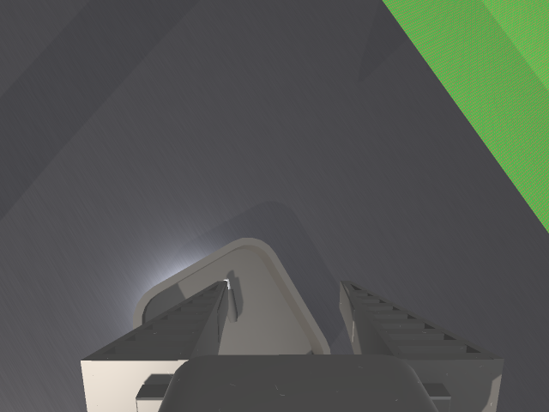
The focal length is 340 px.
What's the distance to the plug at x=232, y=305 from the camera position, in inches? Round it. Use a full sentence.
Measured from the camera, the plug at x=232, y=305 is 13in away.
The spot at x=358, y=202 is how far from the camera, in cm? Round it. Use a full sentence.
The spot at x=358, y=202 has a depth from the camera of 41cm.
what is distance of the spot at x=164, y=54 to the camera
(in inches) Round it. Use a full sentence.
The spot at x=164, y=54 lies at roughly 15in from the camera.
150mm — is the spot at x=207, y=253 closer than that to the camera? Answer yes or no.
no
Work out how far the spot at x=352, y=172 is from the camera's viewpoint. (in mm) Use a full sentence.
The distance between the lens and the spot at x=352, y=172 is 420mm.
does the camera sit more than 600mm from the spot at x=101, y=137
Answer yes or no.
no
